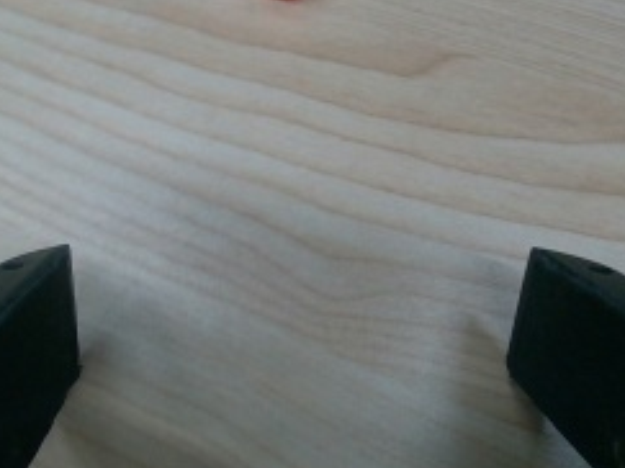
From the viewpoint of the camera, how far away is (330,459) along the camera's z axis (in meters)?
0.09

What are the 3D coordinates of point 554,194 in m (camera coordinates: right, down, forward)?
(0.051, -0.008, 0.127)

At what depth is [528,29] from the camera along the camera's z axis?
15.3 centimetres

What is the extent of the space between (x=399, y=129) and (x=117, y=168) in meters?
0.06

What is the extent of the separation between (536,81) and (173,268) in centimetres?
9.8

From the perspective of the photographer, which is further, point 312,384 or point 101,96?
point 101,96

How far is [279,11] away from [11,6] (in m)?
0.07

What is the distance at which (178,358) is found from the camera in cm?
9.9

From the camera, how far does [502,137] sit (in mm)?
134

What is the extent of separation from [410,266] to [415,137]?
0.108ft

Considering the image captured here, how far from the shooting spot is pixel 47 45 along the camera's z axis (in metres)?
0.14

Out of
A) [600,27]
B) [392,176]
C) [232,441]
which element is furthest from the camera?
[600,27]

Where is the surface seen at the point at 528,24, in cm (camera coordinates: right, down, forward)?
(5.5, -5.4, 15.4)

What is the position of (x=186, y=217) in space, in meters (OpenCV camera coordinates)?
(-0.026, -0.003, 0.114)

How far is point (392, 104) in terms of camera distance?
0.14 meters

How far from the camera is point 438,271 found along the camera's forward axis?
114mm

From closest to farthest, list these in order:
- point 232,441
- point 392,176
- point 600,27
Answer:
point 232,441, point 392,176, point 600,27

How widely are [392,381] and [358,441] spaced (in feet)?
0.04

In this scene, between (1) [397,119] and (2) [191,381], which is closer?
(2) [191,381]

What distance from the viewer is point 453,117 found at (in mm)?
135

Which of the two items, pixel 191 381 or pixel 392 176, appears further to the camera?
pixel 392 176

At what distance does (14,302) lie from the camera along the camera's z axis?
6.7 cm

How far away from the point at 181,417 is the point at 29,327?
0.04 m
